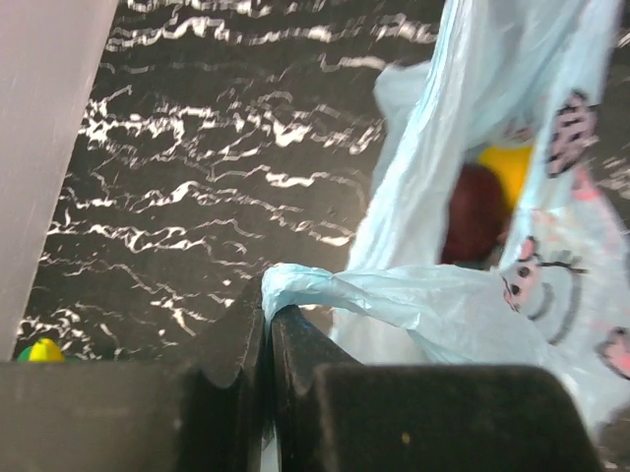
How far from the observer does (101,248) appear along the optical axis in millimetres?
484

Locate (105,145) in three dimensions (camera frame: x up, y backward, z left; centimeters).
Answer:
(11.6, -51.7, 26.6)

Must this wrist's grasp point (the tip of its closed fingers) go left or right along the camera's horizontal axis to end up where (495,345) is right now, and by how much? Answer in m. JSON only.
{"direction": "right", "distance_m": 0.099}

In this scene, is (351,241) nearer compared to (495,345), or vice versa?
(495,345)

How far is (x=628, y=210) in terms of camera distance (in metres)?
0.385

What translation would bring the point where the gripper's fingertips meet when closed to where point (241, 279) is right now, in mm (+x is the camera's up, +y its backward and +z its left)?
(-27, -292, 60)

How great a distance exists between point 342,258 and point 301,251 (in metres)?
0.042

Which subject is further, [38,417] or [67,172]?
[67,172]

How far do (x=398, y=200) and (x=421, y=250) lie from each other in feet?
0.097

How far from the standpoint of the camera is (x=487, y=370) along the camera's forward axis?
3.4 centimetres

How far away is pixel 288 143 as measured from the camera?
1.525 ft

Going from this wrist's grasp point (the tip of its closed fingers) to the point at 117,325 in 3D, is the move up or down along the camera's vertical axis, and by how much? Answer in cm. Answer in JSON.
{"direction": "down", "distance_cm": 8.2}

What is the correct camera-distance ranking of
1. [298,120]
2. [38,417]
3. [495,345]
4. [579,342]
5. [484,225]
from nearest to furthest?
[38,417], [495,345], [579,342], [484,225], [298,120]

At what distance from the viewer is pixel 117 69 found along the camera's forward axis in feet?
1.772

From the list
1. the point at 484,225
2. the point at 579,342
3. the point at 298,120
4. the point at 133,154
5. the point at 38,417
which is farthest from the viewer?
the point at 133,154

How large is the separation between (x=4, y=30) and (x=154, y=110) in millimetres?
173

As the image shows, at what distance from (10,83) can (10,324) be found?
0.280m

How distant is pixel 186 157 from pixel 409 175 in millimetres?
343

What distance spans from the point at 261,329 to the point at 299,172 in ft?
1.212

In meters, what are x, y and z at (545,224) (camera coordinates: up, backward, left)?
(0.006, -0.255, -0.131)

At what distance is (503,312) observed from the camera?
0.223m

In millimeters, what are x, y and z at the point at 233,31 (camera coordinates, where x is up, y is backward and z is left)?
(250, -514, 100)

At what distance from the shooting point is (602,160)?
1.306 ft

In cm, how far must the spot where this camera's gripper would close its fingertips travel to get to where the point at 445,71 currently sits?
13.5

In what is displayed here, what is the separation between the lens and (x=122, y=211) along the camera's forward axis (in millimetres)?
489

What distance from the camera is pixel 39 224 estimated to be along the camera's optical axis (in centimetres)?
49.5

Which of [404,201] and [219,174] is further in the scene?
[219,174]
